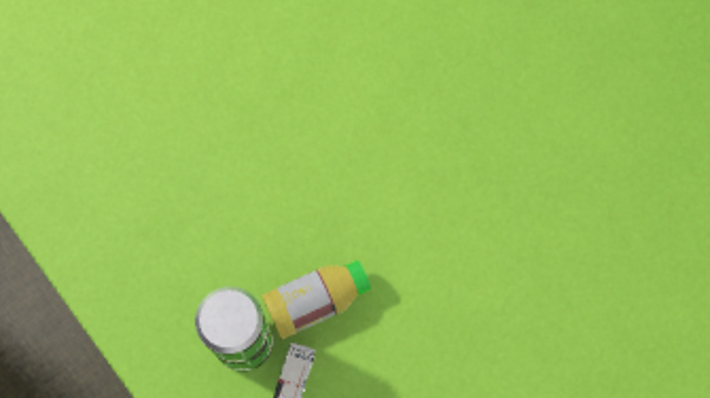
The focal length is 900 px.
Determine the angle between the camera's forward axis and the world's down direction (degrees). 17°
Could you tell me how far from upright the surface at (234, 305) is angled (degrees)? 89°
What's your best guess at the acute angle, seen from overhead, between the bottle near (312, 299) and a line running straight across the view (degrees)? 25°
